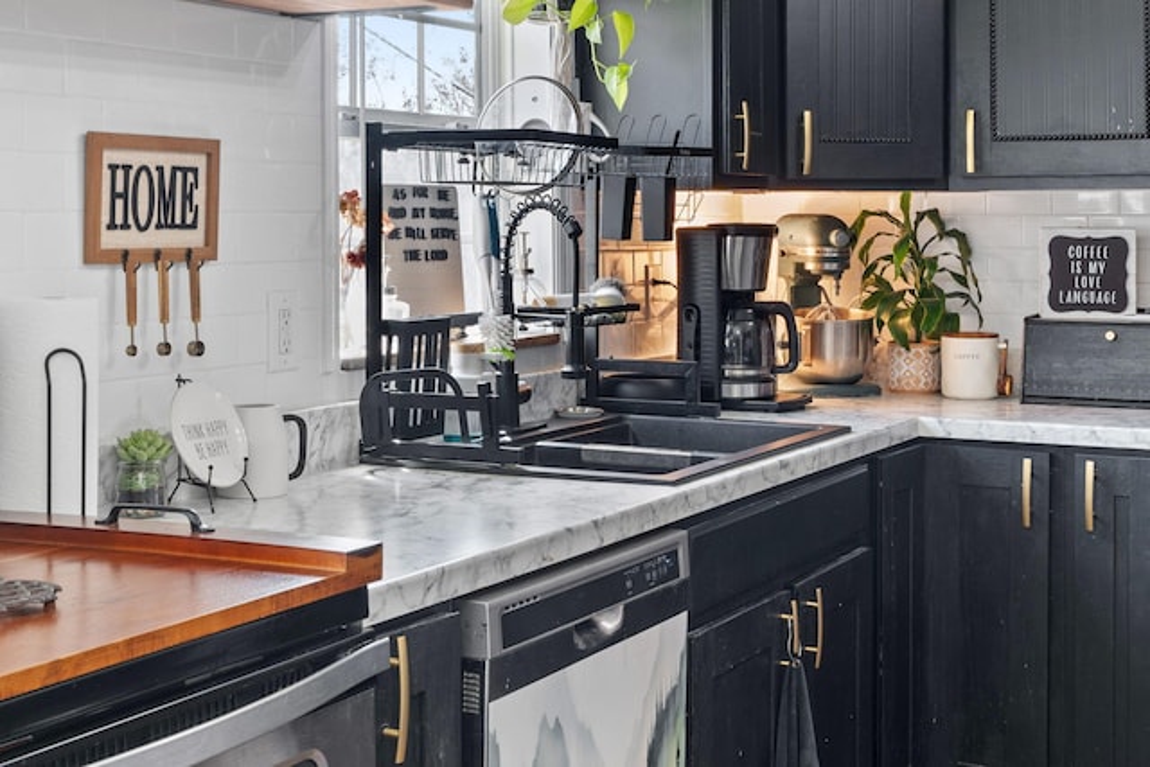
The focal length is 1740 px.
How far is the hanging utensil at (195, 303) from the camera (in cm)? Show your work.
Opposite edges: (196, 256), (196, 357)
Real span: about 16.6 cm
Apparent span = 357 - 256 = 101 px
Distance from the camera = focal length * real span / apparent span = 1740 * 16.6 / 101 = 286.0 cm
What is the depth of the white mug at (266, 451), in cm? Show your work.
Opposite edges: (257, 403), (257, 501)
Real span: about 16.1 cm
Apparent span = 501 - 403 = 98 px
Distance from the camera = focal length * real span / apparent span = 1740 * 16.1 / 98 = 285.9 cm
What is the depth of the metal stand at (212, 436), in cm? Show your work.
Opposite edges: (214, 389), (212, 513)
Real span: about 20.2 cm
Apparent span = sqrt((214 - 212)^2 + (513 - 389)^2) = 124 px
Distance from the camera = focal length * real span / apparent span = 1740 * 20.2 / 124 = 283.5 cm
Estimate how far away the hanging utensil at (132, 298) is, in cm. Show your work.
Opposite edges: (131, 256), (134, 357)
Real span: about 15.9 cm
Apparent span = sqrt((134 - 131)^2 + (357 - 256)^2) = 101 px
Distance from the camera = focal length * real span / apparent span = 1740 * 15.9 / 101 = 273.9 cm
